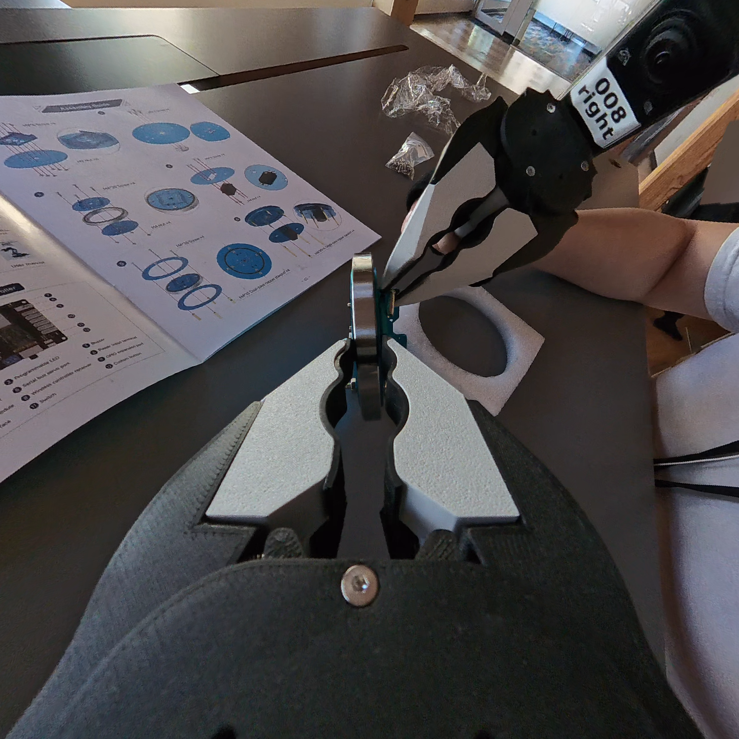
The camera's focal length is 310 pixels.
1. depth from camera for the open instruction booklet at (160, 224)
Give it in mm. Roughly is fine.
Estimated at 235 millimeters.
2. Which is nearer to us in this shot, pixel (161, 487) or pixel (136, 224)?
Pixel (161, 487) is nearer.
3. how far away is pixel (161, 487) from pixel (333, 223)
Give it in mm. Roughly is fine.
Straight line: 256 millimeters.
